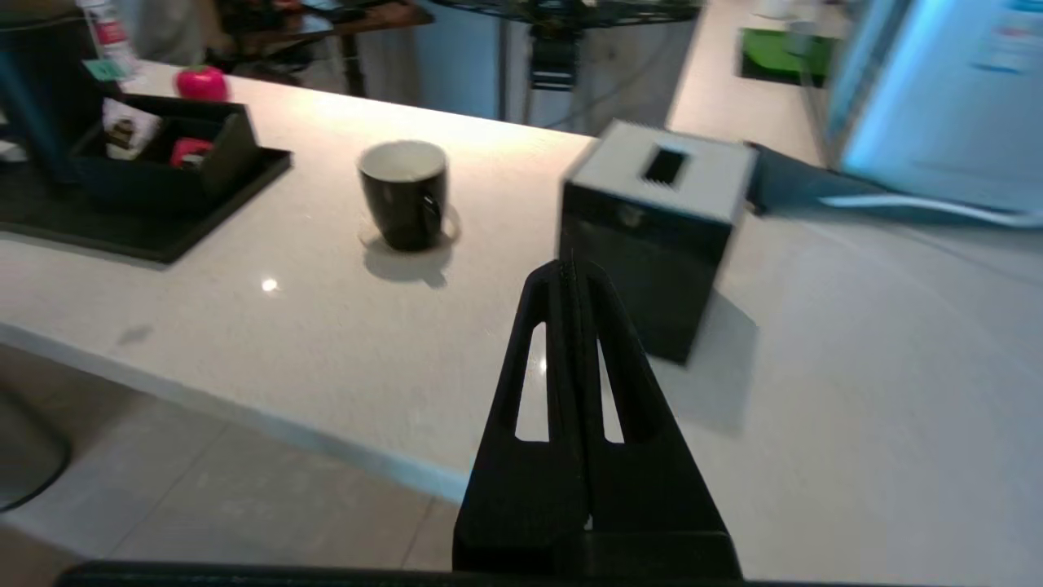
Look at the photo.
(1) Is the black cup more than 40 mm wide, edge to edge?
A) No
B) Yes
Solution: B
